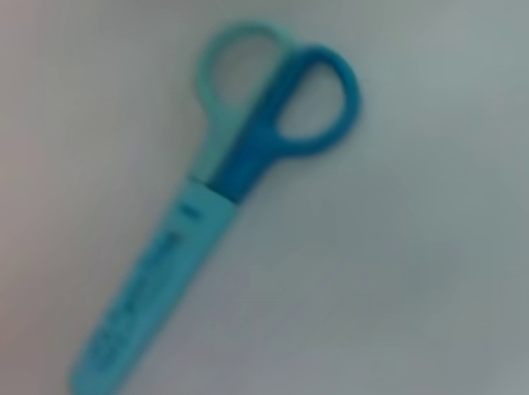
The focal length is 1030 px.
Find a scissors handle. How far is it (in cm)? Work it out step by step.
Pixel: (262, 146)
Edges: (254, 108), (321, 150)
Apparent size = √((321 - 254)² + (150 - 108)²) = 79 px
Real size ≈ 2.4 cm
Depth = focal length × real size / apparent size = 1030 × 2.4 / 79 = 31.3 cm
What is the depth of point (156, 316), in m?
0.291
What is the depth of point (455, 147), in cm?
29.7
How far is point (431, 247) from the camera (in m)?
0.289
